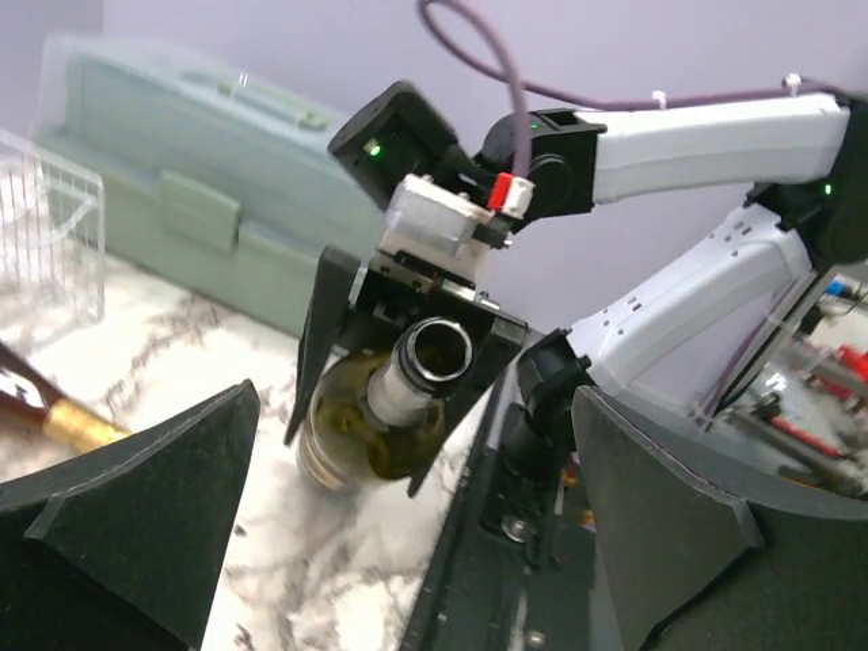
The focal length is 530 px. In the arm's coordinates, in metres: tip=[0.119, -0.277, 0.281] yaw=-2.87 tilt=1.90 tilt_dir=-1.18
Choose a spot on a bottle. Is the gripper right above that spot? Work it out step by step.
Bottle: at (372, 427)
Where the gripper would land: below the picture
Error right in the picture ≈ 0.002 m
Error up in the picture ≈ 0.078 m
Picture right, in the arm's axes = (cos(yaw), sin(yaw)) = (cos(-2.87), sin(-2.87)) = (-0.963, -0.268)
Picture up, in the arm's axes = (-sin(yaw), cos(yaw)) = (0.268, -0.963)
Move = error right · picture right + error up · picture up = 0.002 · (-0.963, -0.268) + 0.078 · (0.268, -0.963) = (0.019, -0.076) m
Goal = tip + move = (0.119, -0.277) + (0.019, -0.076) = (0.138, -0.353) m
Length of the move = √(0.019² + (-0.076)²) = 0.078 m
Lined up (within 0.02 m)? 0.078 ≥ 0.02, so no
